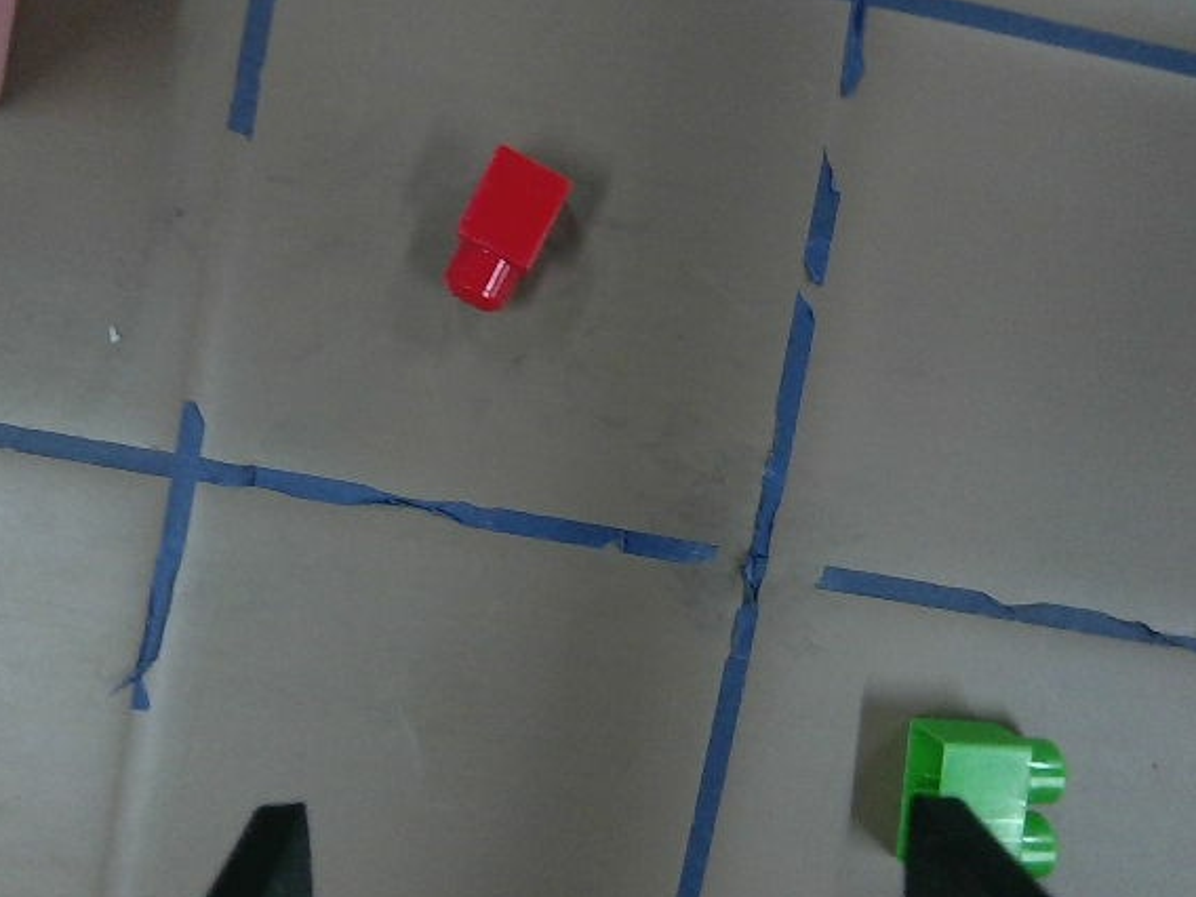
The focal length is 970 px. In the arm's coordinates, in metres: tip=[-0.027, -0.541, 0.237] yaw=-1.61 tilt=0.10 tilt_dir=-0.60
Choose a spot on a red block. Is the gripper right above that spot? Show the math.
Red block: pixel (514, 207)
Spot straight below the gripper: (530, 605)
Gap right in the image ~ -0.006 m
Gap up in the image ~ 0.155 m
Image right, in the arm's axes = (cos(yaw), sin(yaw)) = (cos(-1.61), sin(-1.61)) = (-0.039, -0.999)
Image up, in the arm's axes = (-sin(yaw), cos(yaw)) = (0.999, -0.039)
Move = gap right * image right + gap up * image up = -0.006 * (-0.039, -0.999) + 0.155 * (0.999, -0.039) = (0.155, 0.000) m
Goal = tip + move = (-0.027, -0.541) + (0.155, 0.000) = (0.128, -0.541) m
Distance to move = sqrt(0.155**2 + 0.000**2) = 0.155 m
Lined up (within 0.02 m)? 0.155 >= 0.02, so no
